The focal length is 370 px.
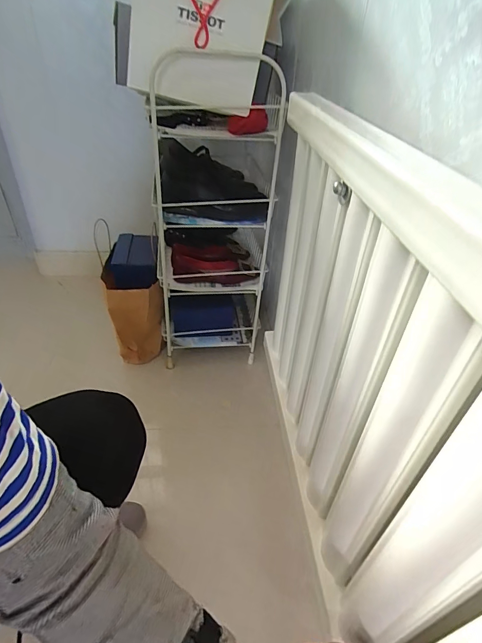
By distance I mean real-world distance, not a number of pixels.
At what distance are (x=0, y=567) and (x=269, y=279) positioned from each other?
958mm

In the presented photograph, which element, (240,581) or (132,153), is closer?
(240,581)

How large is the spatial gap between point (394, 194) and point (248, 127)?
62.9 cm

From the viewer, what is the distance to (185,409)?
1.104 meters

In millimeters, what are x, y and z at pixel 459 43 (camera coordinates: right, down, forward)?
(185, -235, 311)

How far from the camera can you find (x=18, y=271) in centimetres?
150.0

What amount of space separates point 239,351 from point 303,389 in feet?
1.878

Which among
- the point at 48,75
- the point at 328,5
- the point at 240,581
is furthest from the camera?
the point at 48,75

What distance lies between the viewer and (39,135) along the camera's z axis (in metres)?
1.325

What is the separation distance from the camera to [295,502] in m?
0.882

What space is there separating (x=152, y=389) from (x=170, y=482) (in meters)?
0.309

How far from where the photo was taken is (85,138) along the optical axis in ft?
4.252

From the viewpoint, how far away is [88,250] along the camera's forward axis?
4.787 feet

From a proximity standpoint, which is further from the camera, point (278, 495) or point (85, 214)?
point (85, 214)

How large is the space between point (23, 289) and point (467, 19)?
1.628 metres

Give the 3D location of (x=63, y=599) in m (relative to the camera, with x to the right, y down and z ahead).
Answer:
(-0.143, 0.224, 0.297)

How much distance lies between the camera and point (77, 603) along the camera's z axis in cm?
30.0

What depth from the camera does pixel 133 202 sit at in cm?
140.6

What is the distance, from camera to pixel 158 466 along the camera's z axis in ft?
3.165

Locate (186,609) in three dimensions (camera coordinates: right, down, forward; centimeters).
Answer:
(-4.8, 25.1, 32.1)

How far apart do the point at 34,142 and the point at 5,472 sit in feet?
4.735

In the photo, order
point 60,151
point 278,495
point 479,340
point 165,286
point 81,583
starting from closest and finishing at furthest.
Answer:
point 479,340
point 81,583
point 278,495
point 165,286
point 60,151

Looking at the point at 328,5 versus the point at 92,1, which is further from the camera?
the point at 92,1
